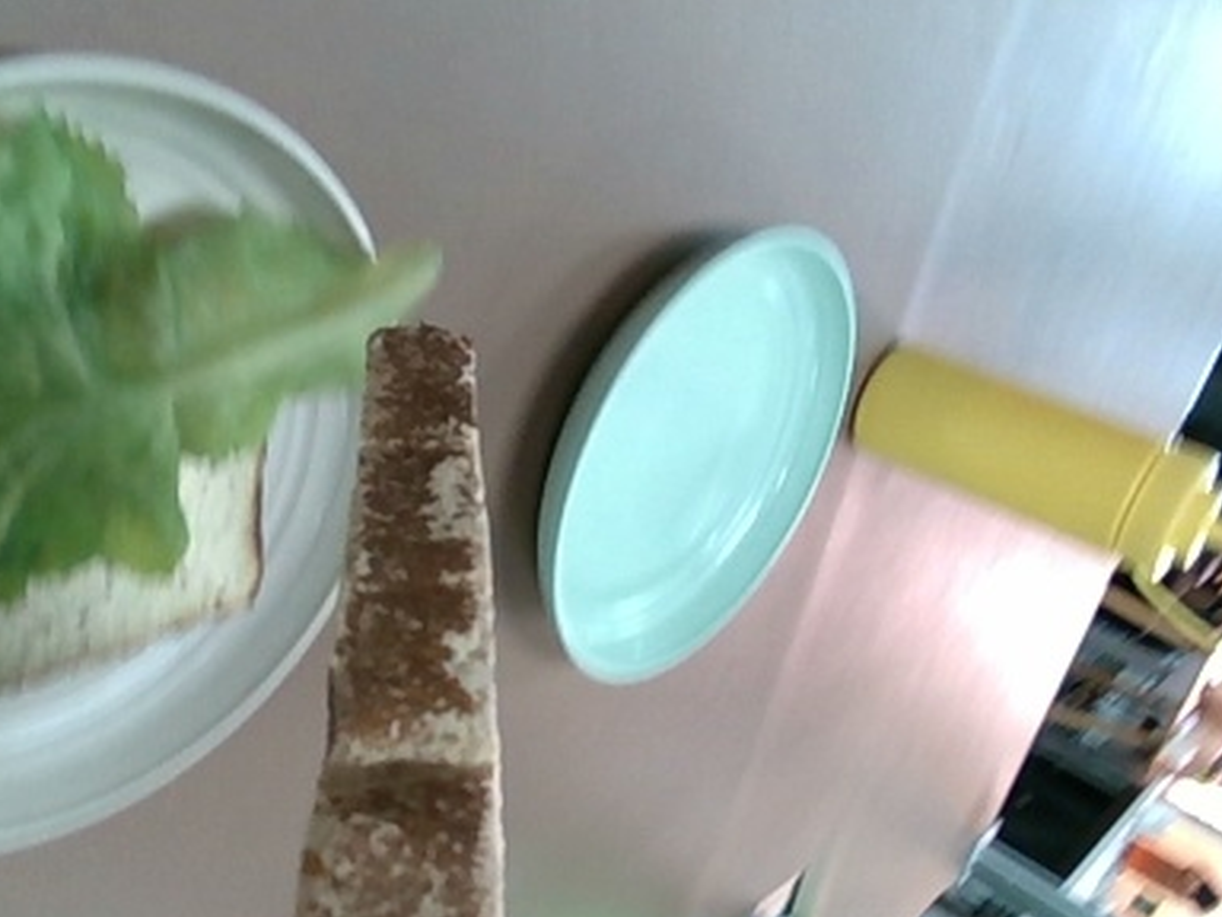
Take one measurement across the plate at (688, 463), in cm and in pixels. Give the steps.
True size: about 19.6 cm
Edges: (575, 659), (812, 233)
Apparent size = sqrt((812 - 575)^2 + (659 - 233)^2) = 487 px
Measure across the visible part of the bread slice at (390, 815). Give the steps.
True size: about 1.7 cm
Edges: (314, 811), (498, 821)
Apparent size = sqrt((498 - 314)^2 + (821 - 811)^2) = 184 px
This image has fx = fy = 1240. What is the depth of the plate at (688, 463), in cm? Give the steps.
Depth = focal length * true size / apparent size = 1240 * 19.6 / 487 = 49.9 cm
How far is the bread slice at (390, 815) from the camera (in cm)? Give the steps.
Depth = focal length * true size / apparent size = 1240 * 1.7 / 184 = 11.5 cm
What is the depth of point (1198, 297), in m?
1.110
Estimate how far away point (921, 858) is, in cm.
130.1
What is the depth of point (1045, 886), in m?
1.526
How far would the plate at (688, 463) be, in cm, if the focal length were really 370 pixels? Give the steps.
Depth = focal length * true size / apparent size = 370 * 19.6 / 487 = 14.9 cm
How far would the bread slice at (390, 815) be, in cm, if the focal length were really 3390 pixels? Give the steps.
Depth = focal length * true size / apparent size = 3390 * 1.7 / 184 = 31.3 cm
